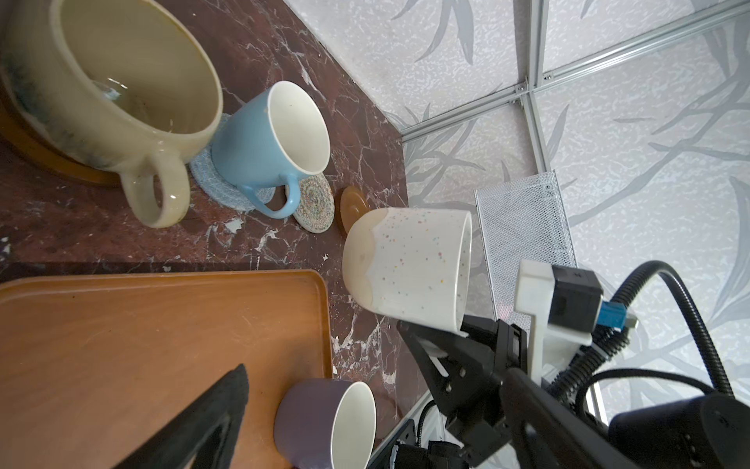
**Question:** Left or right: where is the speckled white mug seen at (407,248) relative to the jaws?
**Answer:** Going by the photo, right.

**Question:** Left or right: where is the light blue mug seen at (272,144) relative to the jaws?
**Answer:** Going by the photo, left.

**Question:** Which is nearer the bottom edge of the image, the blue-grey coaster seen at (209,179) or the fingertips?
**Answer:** The fingertips are nearer the bottom of the image than the blue-grey coaster seen at (209,179).

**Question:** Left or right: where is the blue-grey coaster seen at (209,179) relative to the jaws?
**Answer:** Going by the photo, left.

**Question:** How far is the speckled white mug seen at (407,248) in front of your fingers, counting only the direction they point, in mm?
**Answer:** I'd say 103 millimeters.

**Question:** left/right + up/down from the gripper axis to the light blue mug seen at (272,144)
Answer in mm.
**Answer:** Go 84 millimeters to the left and 51 millimeters up.

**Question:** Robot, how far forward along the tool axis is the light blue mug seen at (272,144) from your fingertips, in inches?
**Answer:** It's 6.8 inches.

